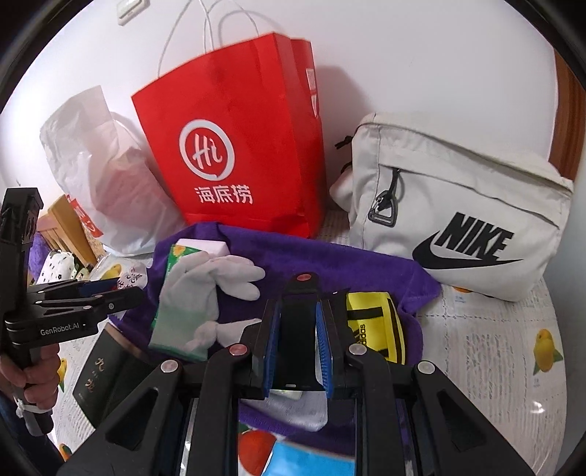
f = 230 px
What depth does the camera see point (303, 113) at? 219 millimetres.
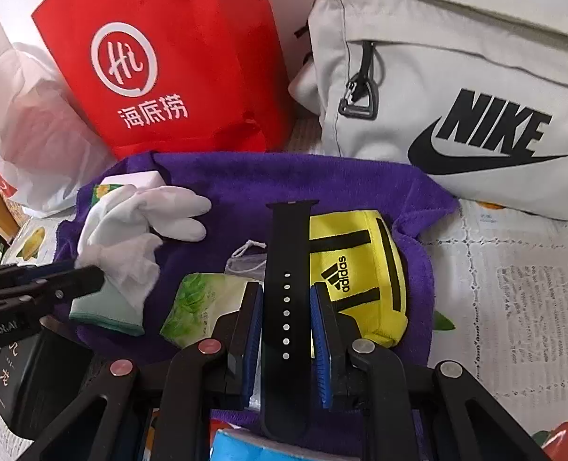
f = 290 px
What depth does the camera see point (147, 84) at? 227 millimetres.
